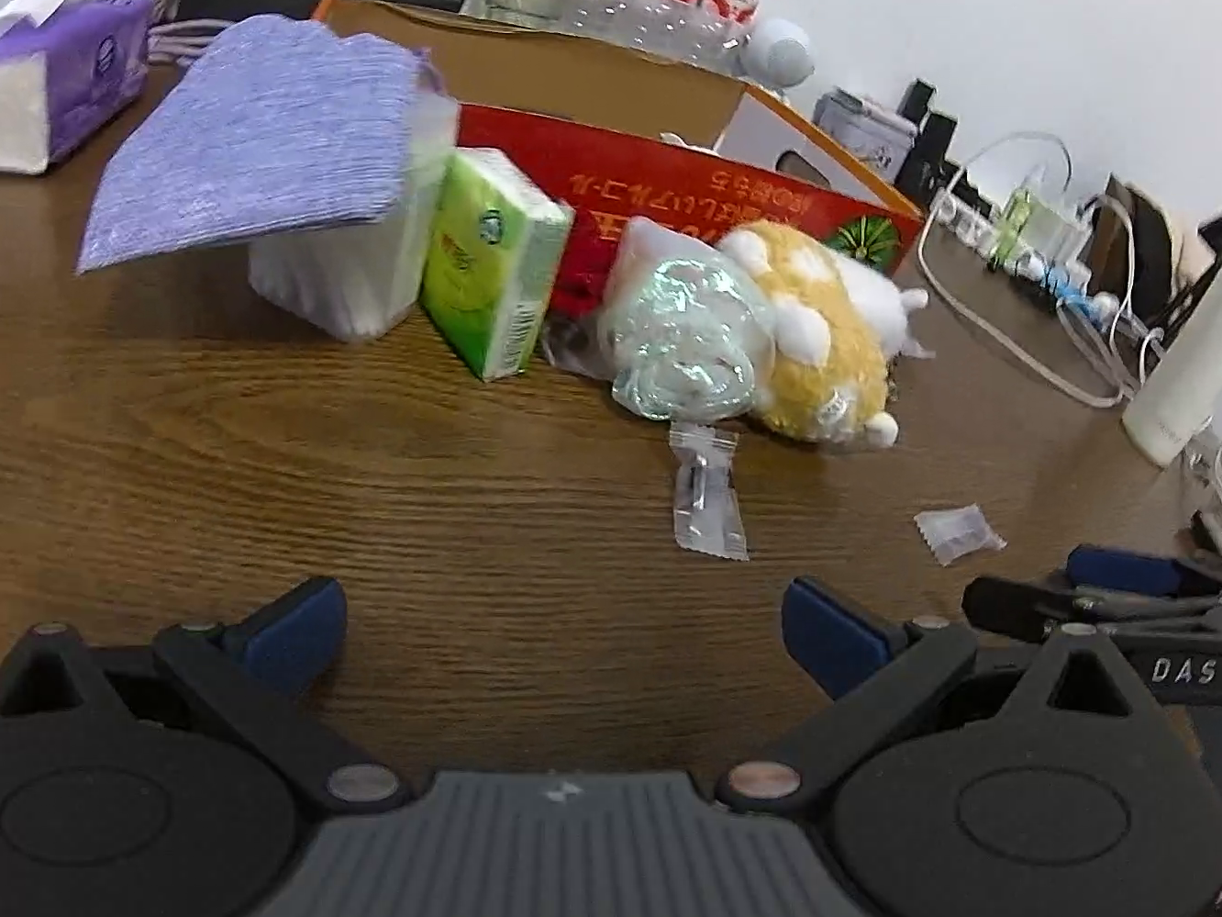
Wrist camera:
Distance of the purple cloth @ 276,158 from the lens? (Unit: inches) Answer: It's about 6.1 in away.
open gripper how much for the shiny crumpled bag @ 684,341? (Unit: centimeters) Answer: Best guess: 6.0 cm.
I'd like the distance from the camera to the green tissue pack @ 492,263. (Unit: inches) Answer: Around 8.1 in.
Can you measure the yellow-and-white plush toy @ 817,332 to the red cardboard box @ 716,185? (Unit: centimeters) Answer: Roughly 9.9 cm in a straight line.
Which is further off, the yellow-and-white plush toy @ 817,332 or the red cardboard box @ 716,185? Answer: It would be the red cardboard box.
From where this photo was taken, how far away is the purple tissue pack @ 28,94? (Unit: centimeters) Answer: Estimated at 22.0 cm.
